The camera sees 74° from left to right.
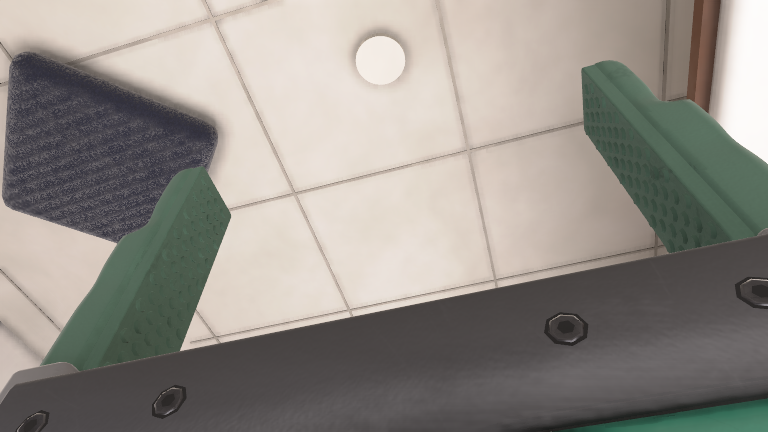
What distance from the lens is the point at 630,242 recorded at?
62.04 inches

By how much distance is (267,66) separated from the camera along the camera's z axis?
48.44 inches

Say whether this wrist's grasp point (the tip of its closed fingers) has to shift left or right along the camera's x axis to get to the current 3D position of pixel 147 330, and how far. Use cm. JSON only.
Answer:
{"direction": "left", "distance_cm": 5.4}

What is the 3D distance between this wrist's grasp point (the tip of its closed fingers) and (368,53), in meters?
1.097

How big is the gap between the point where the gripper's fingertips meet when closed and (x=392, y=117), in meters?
1.186

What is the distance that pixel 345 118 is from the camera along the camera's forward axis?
4.313ft

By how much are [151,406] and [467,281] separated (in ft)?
5.386

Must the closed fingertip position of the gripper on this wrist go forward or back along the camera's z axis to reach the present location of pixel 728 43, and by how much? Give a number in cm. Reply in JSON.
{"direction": "forward", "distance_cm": 32.5}

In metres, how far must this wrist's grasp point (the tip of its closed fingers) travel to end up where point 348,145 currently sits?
1.226

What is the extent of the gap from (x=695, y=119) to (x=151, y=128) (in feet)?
4.277

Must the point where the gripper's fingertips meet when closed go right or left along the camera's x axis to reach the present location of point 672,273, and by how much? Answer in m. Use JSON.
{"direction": "right", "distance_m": 0.032}

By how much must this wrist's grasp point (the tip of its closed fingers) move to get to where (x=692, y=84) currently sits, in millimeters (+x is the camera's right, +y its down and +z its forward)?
(320, -117, 382)

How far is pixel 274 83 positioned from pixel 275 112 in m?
0.078

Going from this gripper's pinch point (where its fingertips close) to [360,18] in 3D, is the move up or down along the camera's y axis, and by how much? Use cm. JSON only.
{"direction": "up", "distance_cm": 43.0}

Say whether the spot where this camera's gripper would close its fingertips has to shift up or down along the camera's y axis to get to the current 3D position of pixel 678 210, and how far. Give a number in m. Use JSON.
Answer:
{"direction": "down", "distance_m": 0.019}

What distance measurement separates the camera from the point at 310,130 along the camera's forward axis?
1334 mm

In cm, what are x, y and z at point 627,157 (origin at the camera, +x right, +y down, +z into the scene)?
(5.6, -1.3, 11.7)

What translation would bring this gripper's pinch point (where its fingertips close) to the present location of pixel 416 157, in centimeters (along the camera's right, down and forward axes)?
(8.6, -13.9, 123.5)

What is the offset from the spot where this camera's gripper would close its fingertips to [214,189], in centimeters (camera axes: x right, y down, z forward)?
(-5.4, 1.2, 0.6)

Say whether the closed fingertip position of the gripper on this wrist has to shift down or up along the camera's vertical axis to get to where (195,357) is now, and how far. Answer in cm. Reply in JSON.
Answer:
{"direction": "down", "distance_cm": 4.0}
